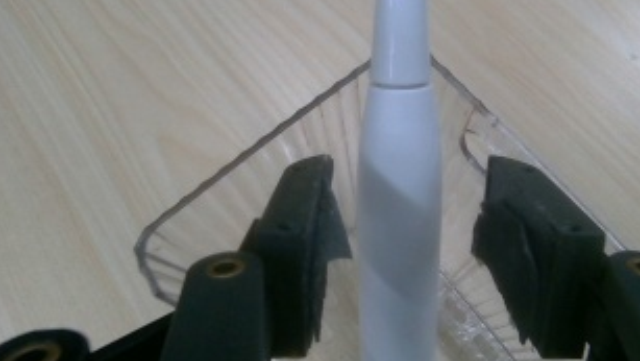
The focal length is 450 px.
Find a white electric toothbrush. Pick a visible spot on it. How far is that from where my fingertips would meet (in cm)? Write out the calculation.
Where the fingertips would meet: at (402, 186), depth ≈ 11.2 cm
White electric toothbrush: at (399, 224), depth ≈ 9.6 cm
Ahead = object depth - fingertip depth = 9.6 - 11.2 = -1.6 cm
Right of the fingertips ≈ -0.2 cm
Down from the fingertips ≈ 0.7 cm
Straight-line distance = √(ahead² + right² + down²) = √((-1.6)² + (-0.2)² + 0.7²) = 1.8 cm
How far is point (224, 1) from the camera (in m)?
0.275
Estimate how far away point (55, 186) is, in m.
0.228
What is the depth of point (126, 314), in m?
0.205
